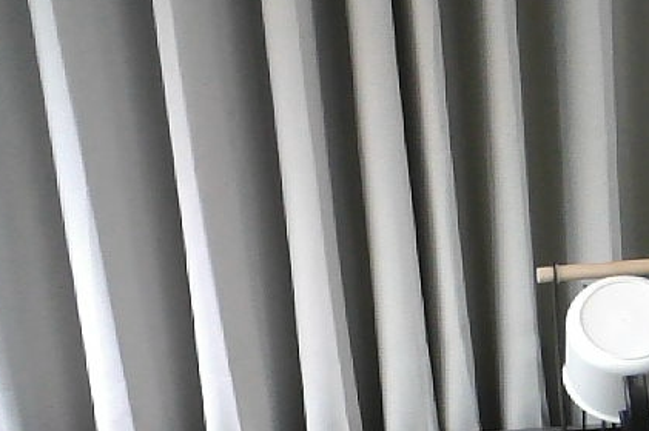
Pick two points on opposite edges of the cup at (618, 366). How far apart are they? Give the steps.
Real size: about 11.7 cm
Opposite edges: (608, 421), (635, 277)
Size in pixels = sqrt((635 - 608)^2 + (421 - 277)^2) = 147 px
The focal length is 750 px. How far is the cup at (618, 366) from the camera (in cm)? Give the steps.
Distance from the camera = focal length * real size / size in pixels = 750 * 11.7 / 147 = 59.7 cm
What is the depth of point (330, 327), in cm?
78.6
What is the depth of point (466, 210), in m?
0.80
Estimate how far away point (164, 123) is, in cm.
80.1
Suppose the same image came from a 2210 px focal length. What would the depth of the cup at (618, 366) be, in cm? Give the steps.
Distance from the camera = focal length * real size / size in pixels = 2210 * 11.7 / 147 = 175.9 cm
